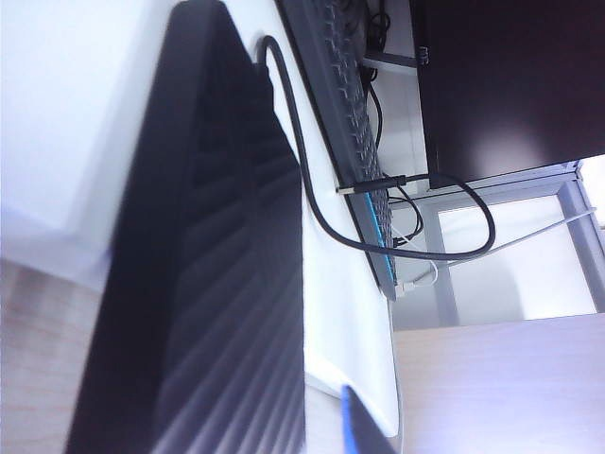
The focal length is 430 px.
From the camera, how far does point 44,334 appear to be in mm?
126

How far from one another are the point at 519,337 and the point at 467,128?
321 millimetres

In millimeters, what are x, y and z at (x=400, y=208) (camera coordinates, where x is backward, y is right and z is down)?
(-899, 188, -41)

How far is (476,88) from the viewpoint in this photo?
51.6cm

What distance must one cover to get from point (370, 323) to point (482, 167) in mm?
373

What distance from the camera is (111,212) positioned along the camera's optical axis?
7.6 cm

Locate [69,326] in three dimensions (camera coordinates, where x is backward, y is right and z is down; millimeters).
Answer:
(-135, -75, 31)

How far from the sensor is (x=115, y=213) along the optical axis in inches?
3.01

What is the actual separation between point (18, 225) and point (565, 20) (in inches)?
20.84

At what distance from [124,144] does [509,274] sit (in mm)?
838

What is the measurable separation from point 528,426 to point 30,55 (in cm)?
69.5

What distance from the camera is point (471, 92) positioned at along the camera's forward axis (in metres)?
0.522

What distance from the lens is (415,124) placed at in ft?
2.370

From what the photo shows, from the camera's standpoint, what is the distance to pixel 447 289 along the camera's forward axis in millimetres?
819

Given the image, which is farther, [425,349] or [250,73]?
[425,349]

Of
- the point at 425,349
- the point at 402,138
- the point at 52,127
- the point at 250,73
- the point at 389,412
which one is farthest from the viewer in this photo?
the point at 402,138

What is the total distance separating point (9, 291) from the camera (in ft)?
0.384

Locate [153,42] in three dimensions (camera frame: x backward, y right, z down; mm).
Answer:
(-97, -35, -42)

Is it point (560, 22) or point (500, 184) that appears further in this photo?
point (500, 184)

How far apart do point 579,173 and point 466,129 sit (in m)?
0.410

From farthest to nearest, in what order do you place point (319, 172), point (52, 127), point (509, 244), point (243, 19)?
point (509, 244) → point (319, 172) → point (243, 19) → point (52, 127)

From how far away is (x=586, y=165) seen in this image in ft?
2.879
